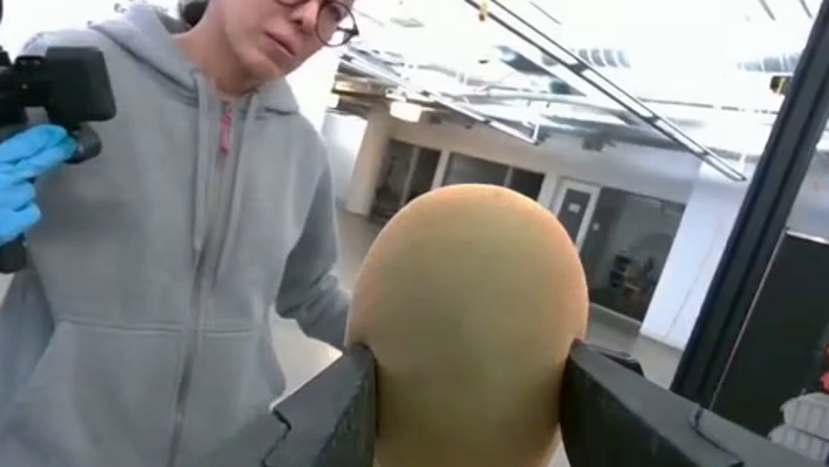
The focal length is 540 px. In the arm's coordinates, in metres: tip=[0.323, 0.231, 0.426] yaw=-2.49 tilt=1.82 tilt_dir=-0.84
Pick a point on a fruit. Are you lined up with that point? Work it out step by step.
Fruit: at (467, 353)
Where the gripper would land if lowered straight down: (462, 362)
Error right in the image ≈ -0.002 m
Error up in the image ≈ -0.014 m
Image right, in the arm's axes = (cos(yaw), sin(yaw)) = (cos(-2.49), sin(-2.49)) = (-0.795, -0.606)
Image up, in the arm's axes = (-sin(yaw), cos(yaw)) = (0.606, -0.795)
Move = error right × image right + error up × image up = -0.002 × (-0.795, -0.606) + (-0.014) × (0.606, -0.795) = (-0.007, 0.012) m
New position = tip + move = (0.323, 0.231) + (-0.007, 0.012) = (0.316, 0.243) m
Length of the move = √((-0.007)² + 0.012²) = 0.014 m
Lined up (within 0.02 m)? 0.014 < 0.02, so yes
